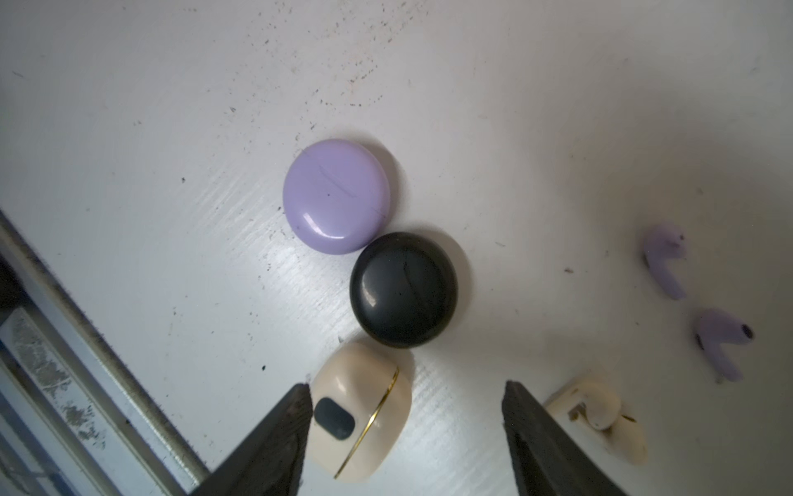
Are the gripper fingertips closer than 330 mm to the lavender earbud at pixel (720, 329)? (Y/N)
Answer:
Y
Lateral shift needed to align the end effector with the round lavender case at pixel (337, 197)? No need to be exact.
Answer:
28 mm to the left
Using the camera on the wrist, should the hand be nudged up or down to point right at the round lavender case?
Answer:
up
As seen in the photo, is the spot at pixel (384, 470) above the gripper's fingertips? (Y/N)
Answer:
N
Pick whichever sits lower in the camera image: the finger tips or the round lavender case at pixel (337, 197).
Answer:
the finger tips
